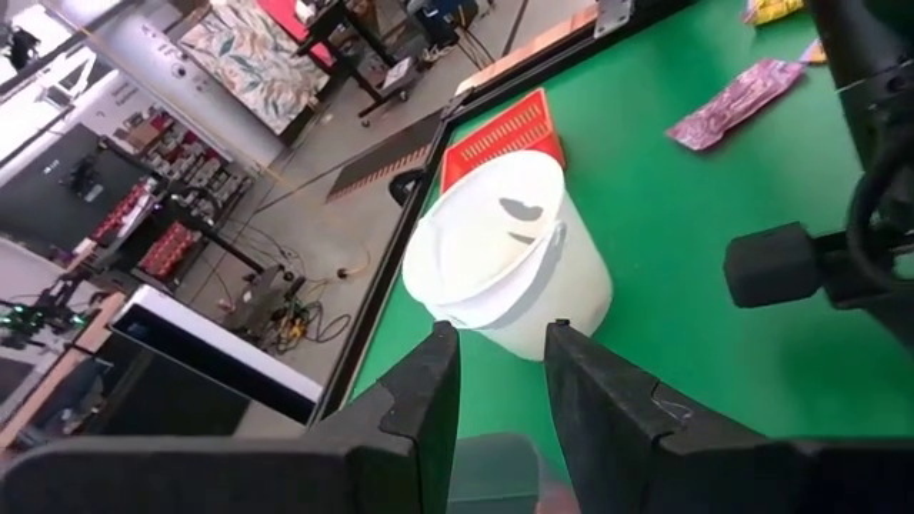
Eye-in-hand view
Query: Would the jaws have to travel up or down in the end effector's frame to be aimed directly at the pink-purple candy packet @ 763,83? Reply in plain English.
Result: Move up.
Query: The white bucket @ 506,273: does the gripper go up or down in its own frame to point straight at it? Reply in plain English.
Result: Move the gripper down.
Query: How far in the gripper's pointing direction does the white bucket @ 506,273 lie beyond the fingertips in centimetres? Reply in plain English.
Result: Estimated 17.6 centimeters.
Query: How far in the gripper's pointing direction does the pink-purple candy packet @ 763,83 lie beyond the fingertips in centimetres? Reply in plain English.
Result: Estimated 34.0 centimeters.
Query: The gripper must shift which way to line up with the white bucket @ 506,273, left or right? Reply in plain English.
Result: Confirmed: right.
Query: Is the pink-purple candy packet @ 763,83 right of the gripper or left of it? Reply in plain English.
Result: Hmm, right.
